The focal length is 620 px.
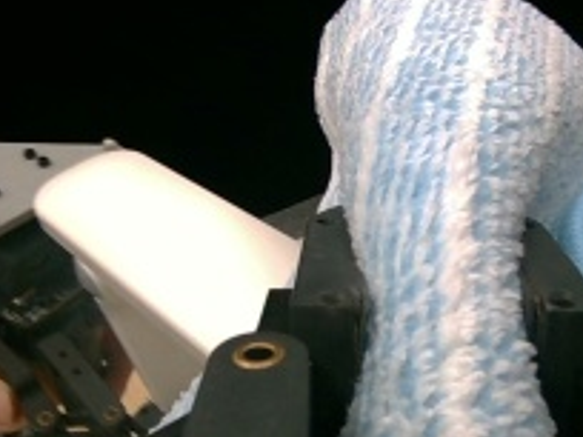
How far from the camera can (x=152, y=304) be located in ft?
0.56

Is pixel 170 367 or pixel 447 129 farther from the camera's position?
pixel 170 367

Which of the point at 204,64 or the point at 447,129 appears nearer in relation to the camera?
the point at 447,129

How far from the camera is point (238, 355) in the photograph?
7.2 centimetres

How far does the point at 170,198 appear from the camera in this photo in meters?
0.19

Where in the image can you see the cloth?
(447,187)

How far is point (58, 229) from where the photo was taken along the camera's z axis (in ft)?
0.66

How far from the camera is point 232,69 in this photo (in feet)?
4.38

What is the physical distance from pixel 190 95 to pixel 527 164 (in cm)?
128.4

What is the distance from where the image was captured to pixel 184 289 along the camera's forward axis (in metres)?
0.17

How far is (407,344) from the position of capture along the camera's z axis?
7.6 centimetres

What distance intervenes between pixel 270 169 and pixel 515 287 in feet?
4.69

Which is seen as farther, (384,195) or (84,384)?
(84,384)

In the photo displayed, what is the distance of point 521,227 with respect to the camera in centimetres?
8.7

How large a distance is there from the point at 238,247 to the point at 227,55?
119.8cm

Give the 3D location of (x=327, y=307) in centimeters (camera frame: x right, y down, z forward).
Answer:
(0.5, 1.1, 7.7)

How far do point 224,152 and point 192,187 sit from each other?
1.24 m

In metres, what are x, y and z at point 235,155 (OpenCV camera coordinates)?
(-0.123, -0.144, 1.444)
